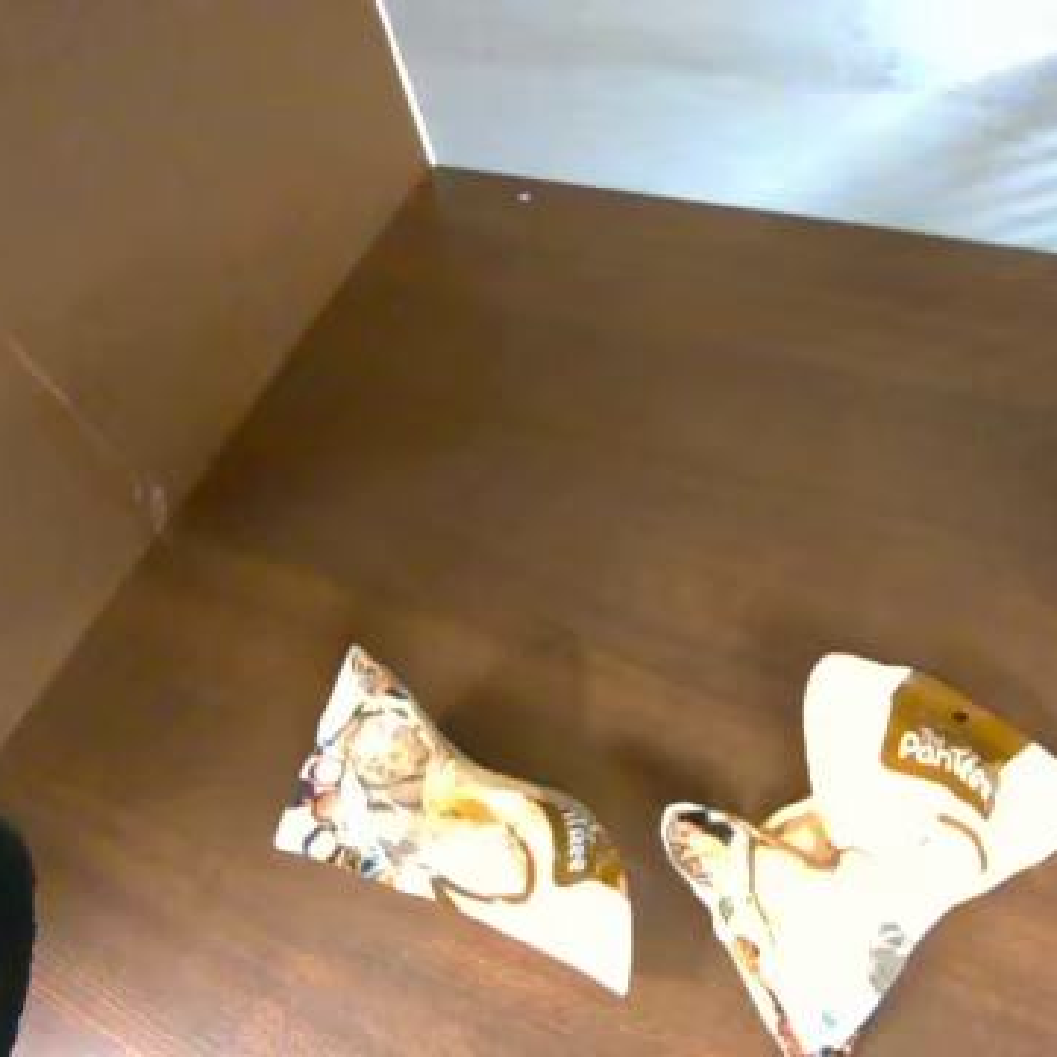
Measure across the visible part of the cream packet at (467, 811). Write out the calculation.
Actual span ≈ 18.3 cm
Endpoints: (314, 746), (625, 879)
Apparent span = √((625 - 314)² + (879 - 746)²) = 338 px
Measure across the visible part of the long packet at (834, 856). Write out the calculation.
Actual span ≈ 17.5 cm
Endpoints: (732, 955), (986, 711)
Apparent span = √((986 - 732)² + (955 - 711)²) = 352 px
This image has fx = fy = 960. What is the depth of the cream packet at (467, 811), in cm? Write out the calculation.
Distance from the camera = focal length × actual span / apparent span = 960 × 18.3 / 338 = 52.0 cm
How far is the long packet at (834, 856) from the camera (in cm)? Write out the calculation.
Distance from the camera = focal length × actual span / apparent span = 960 × 17.5 / 352 = 47.7 cm
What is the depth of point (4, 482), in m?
0.574
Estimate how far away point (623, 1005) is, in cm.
47.5
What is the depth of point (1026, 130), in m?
0.638
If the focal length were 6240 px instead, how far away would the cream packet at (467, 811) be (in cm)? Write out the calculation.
Distance from the camera = focal length × actual span / apparent span = 6240 × 18.3 / 338 = 337.8 cm
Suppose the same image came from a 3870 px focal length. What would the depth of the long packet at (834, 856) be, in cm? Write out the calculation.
Distance from the camera = focal length × actual span / apparent span = 3870 × 17.5 / 352 = 192.4 cm
